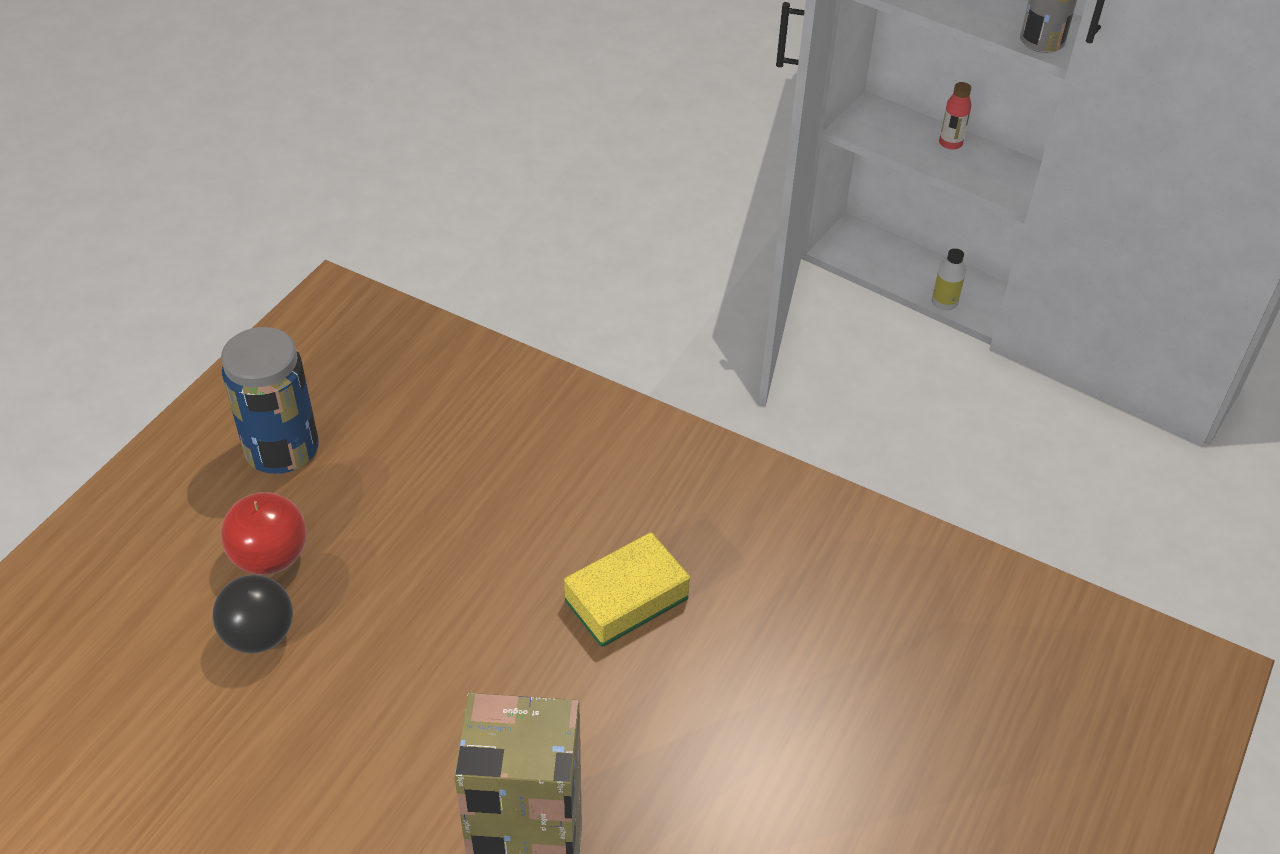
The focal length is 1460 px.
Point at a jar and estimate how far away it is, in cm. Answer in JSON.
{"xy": [269, 400], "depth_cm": 132.0}
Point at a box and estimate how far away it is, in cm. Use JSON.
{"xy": [520, 775], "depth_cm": 97.7}
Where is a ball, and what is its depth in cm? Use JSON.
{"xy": [252, 614], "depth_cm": 122.0}
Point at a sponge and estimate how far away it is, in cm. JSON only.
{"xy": [626, 589], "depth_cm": 127.6}
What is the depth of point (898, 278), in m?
2.894
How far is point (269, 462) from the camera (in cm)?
138.1
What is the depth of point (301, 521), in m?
1.304
